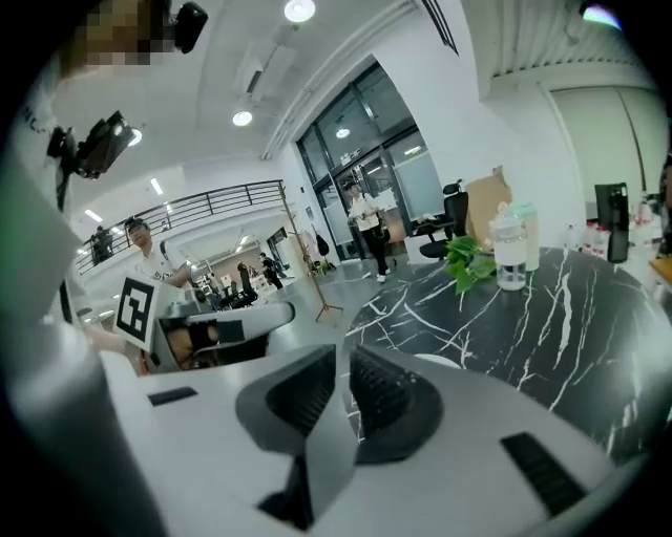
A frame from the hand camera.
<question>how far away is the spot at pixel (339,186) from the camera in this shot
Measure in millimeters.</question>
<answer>About 4041 millimeters.</answer>
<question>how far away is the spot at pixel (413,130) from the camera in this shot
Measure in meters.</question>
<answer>About 2.399 meters.</answer>
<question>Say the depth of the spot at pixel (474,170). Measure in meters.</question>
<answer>About 1.863 meters.</answer>
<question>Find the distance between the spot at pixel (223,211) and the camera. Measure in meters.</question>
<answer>About 3.676 meters.</answer>
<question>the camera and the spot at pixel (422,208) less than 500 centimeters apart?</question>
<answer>Yes.</answer>
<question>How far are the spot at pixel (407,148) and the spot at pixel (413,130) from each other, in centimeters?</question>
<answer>About 38.1 centimeters.</answer>
